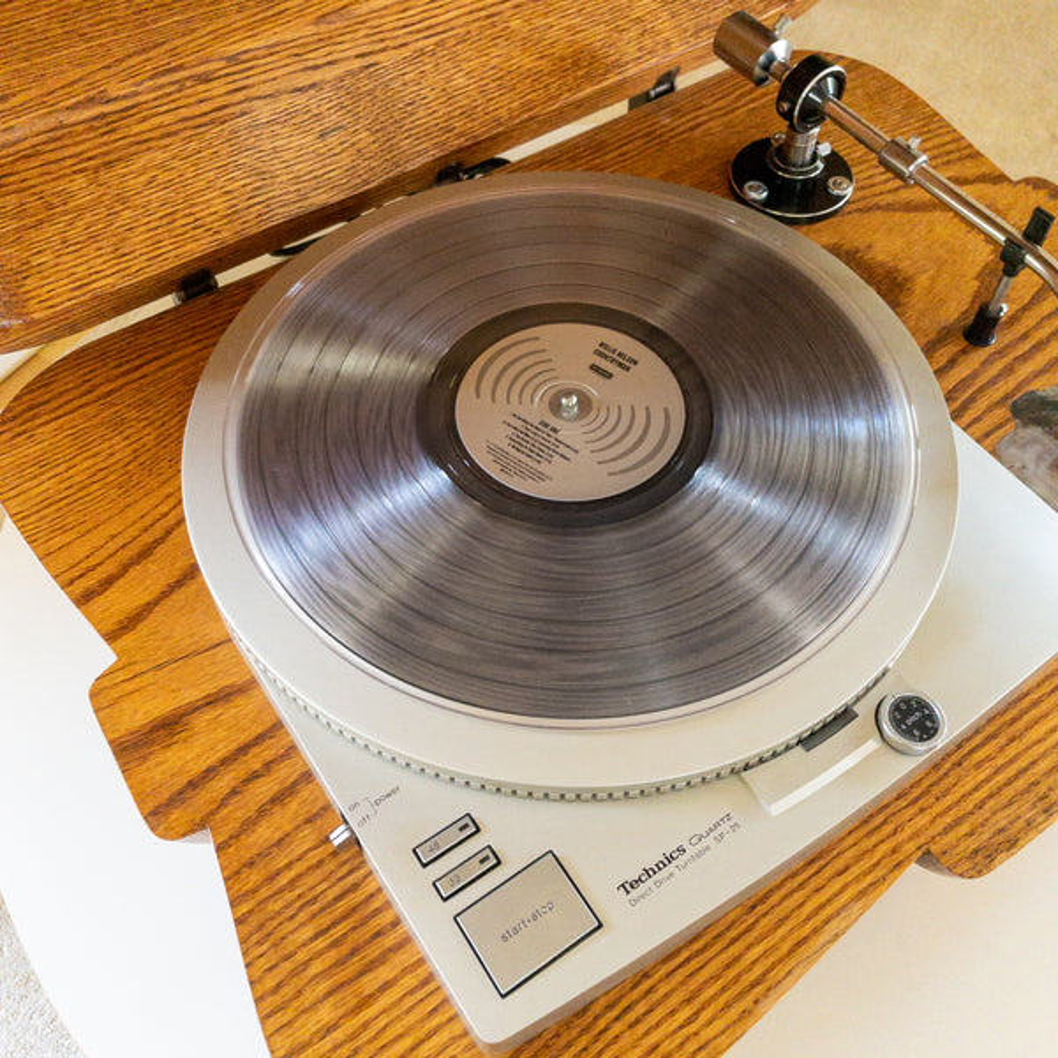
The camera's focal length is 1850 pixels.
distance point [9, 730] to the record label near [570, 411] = 0.400m
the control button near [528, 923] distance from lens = 0.699m
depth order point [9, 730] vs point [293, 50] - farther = point [9, 730]
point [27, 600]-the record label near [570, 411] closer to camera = the record label near [570, 411]
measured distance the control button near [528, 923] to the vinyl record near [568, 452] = 0.209m
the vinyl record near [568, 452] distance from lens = 0.800m
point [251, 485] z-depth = 0.780m
